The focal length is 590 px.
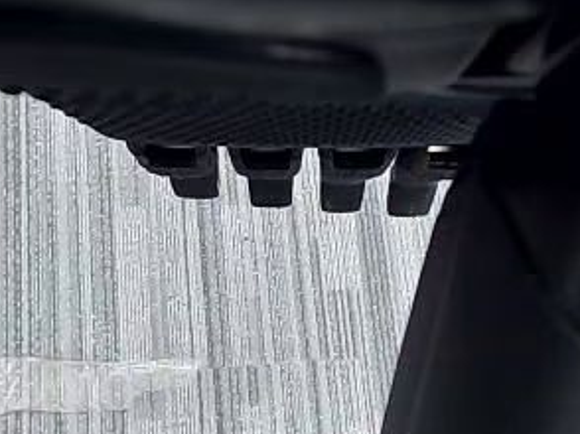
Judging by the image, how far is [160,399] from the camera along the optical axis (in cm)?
58.0

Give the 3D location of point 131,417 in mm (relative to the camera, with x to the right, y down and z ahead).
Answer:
(-157, 198, 568)

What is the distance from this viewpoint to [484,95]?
5.8 centimetres

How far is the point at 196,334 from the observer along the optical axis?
60.8cm

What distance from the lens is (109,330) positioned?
1.934 ft

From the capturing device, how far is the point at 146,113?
0.231 feet

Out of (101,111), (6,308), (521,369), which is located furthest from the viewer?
(6,308)

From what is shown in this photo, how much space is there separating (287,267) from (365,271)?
94mm

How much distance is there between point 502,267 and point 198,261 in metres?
0.596

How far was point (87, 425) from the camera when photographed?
55.8 cm

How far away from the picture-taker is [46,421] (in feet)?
1.809

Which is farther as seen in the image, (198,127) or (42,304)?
(42,304)

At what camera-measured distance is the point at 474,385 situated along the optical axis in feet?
0.176

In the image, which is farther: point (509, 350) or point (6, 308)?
point (6, 308)

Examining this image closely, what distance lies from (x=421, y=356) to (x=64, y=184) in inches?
24.31

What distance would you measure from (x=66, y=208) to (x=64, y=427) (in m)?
0.220

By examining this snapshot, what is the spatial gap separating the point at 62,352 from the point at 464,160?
0.582m

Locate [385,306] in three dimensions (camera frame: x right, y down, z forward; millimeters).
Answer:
(111, 104, 669)

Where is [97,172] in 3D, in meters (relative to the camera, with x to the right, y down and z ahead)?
(-0.204, -0.046, 0.639)

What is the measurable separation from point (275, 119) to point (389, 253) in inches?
25.05

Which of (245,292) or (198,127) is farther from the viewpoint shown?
(245,292)

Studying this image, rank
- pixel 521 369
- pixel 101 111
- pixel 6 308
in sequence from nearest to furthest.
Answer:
pixel 521 369 → pixel 101 111 → pixel 6 308

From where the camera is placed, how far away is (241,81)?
0.187ft
